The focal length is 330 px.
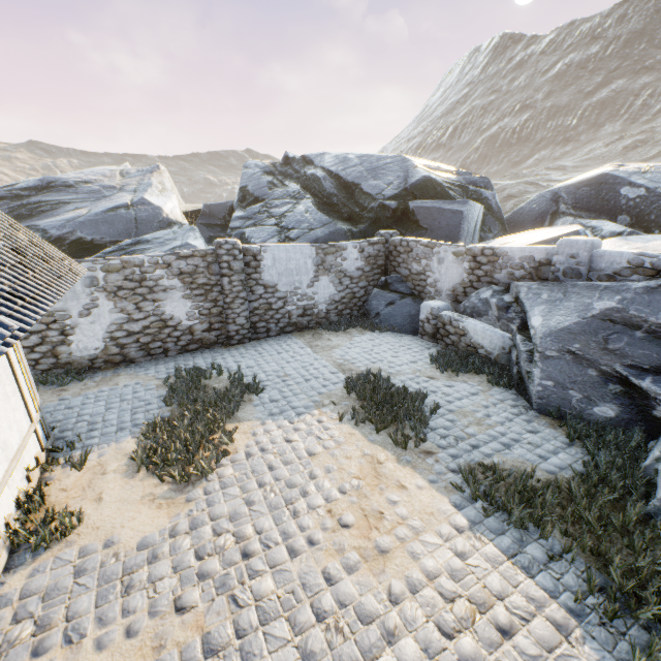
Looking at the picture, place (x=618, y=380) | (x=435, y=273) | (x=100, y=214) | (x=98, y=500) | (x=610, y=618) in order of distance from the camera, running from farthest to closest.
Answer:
1. (x=100, y=214)
2. (x=435, y=273)
3. (x=618, y=380)
4. (x=98, y=500)
5. (x=610, y=618)

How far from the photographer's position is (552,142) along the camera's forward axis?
203ft

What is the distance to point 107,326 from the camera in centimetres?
886

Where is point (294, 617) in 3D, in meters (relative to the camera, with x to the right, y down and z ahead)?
(-0.36, 2.93, 3.37)

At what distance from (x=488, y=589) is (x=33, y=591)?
197 inches

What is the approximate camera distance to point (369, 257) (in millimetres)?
12195

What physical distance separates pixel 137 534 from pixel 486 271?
960 cm

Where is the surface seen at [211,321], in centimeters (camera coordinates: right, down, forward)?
(-365, -27, 1012)

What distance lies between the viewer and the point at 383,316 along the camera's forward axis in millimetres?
11797

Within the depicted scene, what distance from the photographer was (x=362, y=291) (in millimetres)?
12477

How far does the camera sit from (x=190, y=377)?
26.6ft

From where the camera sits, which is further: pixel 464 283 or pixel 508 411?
pixel 464 283

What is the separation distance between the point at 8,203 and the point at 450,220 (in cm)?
2260

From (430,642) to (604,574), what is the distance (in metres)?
2.20

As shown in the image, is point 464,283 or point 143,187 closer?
point 464,283

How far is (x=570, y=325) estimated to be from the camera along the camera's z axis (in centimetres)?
647

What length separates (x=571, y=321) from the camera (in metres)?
6.45

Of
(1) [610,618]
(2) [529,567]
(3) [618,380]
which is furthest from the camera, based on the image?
(3) [618,380]

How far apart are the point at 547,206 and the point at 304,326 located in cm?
1381

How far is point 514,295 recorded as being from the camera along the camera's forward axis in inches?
325

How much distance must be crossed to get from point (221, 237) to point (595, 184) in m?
19.5

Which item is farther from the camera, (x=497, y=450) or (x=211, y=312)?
(x=211, y=312)

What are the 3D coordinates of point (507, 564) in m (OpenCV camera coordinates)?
(2.05, 2.71, 3.83)
